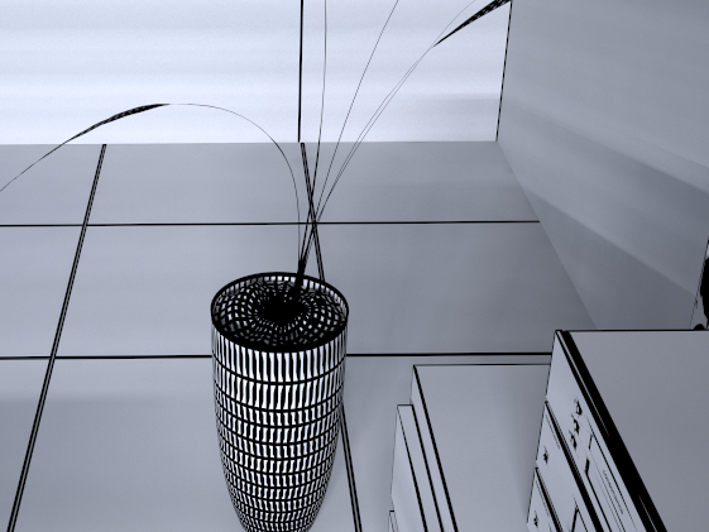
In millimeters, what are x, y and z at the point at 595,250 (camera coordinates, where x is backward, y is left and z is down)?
(-2556, -534, -37)

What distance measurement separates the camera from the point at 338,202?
3048 mm

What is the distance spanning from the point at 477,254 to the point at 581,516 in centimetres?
172

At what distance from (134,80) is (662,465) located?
2.49m

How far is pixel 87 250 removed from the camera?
2.76 m

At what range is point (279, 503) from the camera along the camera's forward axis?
1.84 metres

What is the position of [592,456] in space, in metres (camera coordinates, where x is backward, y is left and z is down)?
(-1.10, -0.22, 0.18)

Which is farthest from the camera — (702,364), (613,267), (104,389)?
(613,267)

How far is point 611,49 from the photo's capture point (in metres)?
2.42

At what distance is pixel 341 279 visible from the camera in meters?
2.69

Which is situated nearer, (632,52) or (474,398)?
(474,398)

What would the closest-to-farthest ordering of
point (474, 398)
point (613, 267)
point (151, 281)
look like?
point (474, 398), point (613, 267), point (151, 281)

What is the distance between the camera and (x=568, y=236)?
2759 millimetres

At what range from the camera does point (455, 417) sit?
152 cm

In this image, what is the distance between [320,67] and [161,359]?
124cm

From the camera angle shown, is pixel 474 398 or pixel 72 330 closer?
pixel 474 398

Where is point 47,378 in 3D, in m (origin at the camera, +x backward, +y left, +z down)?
(-2.30, 0.64, 0.24)

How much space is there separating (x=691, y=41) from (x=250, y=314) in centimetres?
93

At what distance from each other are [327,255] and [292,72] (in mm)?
734

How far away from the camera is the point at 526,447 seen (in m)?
1.48

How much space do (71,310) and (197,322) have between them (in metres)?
0.30

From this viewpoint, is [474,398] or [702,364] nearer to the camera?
[702,364]

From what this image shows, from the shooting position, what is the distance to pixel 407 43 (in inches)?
128
